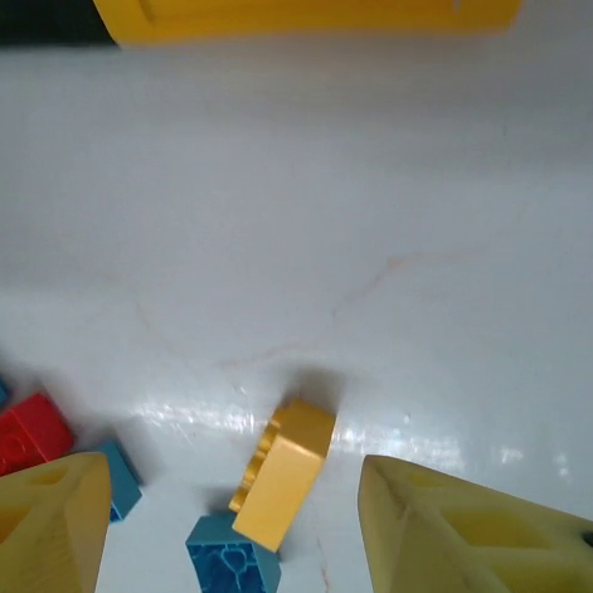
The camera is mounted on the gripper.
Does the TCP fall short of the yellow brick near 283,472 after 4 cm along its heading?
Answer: Yes
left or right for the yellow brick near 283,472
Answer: right
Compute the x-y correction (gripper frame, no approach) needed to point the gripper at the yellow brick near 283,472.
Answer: Right by 1.8 cm; down by 6.3 cm
